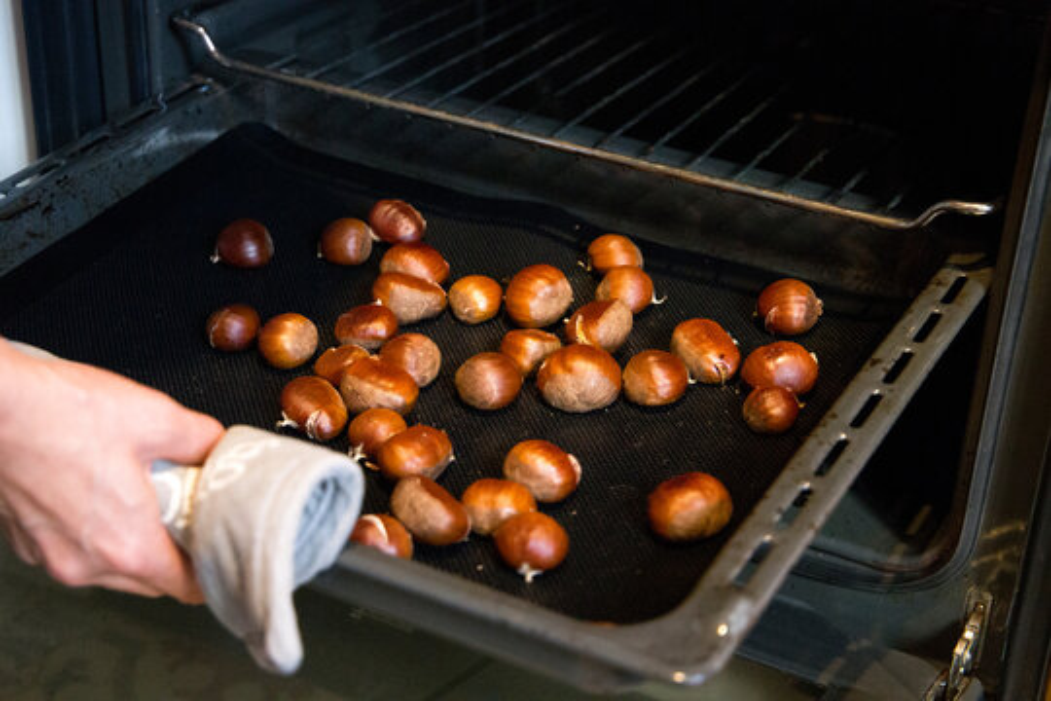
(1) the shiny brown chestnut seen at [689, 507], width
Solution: 0.036 m
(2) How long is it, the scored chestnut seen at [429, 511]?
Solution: 0.037 m
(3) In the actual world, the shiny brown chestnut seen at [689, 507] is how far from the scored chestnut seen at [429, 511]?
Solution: 0.111 m
